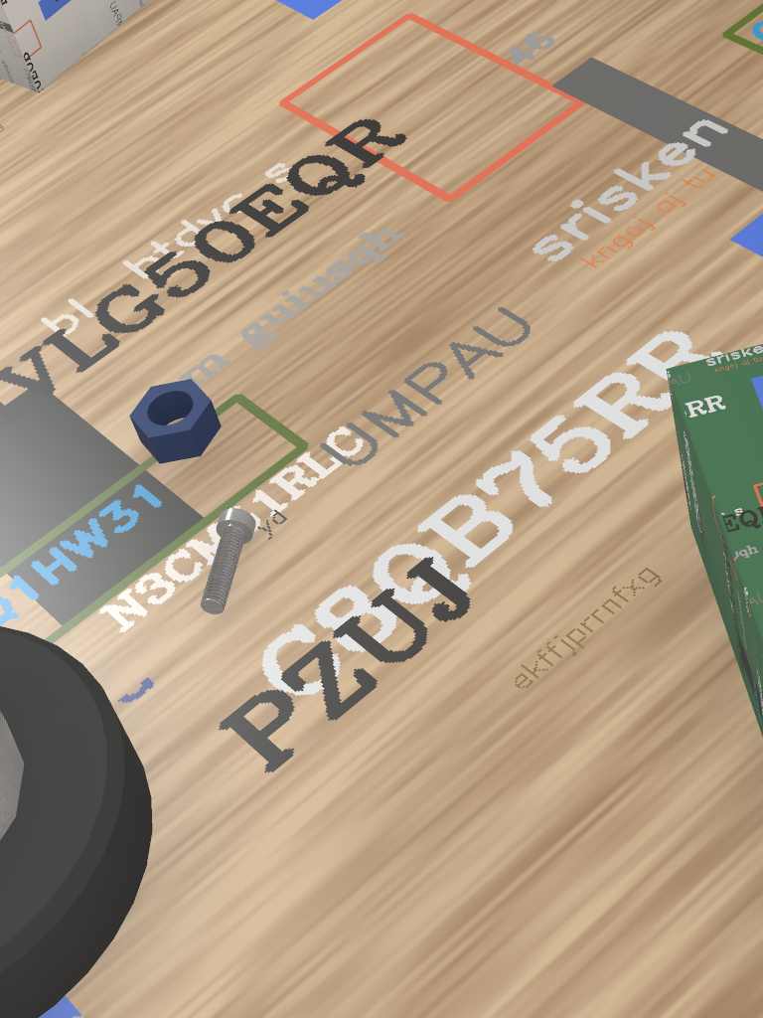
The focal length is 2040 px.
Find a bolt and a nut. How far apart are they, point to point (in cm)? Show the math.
Bolt: pixel (227, 557), depth ≈ 66.4 cm
Nut: pixel (169, 410), depth ≈ 72.4 cm
Offset in the image plane ≈ 5.6 cm
Depth offset = 72.4 - 66.4 = 6.0 cm
Total distance = sqrt(offset in the image plane^2 + depth offset^2) = sqrt(5.6^2 + 6.0^2) = 8.2 cm
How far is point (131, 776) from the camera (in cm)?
59.4
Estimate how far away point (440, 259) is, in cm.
75.5
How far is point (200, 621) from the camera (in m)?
0.661
